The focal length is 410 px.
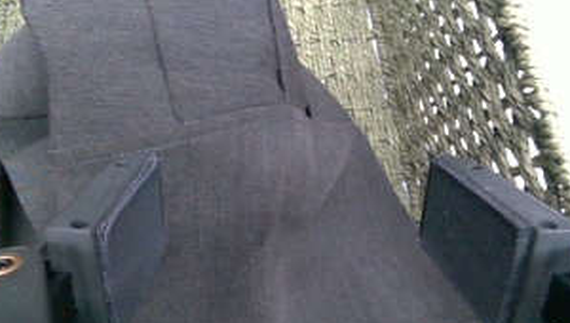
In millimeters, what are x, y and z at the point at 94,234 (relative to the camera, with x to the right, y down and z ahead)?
(-34, 13, 71)

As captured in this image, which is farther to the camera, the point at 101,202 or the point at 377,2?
the point at 377,2

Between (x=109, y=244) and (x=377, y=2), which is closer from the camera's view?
(x=109, y=244)

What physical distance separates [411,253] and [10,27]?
0.279 metres

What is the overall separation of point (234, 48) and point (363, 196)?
0.322 ft

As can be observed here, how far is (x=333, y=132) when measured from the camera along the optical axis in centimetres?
21.0

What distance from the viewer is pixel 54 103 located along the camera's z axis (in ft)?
0.400

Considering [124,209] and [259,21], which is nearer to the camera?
[124,209]

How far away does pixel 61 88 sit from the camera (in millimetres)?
123

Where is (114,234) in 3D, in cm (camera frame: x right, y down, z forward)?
(-3.2, 1.4, 7.6)

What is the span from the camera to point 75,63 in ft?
0.408

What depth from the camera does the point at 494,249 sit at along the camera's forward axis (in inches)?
3.10

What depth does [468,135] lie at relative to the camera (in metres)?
0.187

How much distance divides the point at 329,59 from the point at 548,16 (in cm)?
15.8

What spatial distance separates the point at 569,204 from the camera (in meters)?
0.136

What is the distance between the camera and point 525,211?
7.6 centimetres

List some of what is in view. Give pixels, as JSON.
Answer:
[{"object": "crumpled dark cloth", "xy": [246, 238]}]

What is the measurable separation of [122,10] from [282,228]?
0.320ft
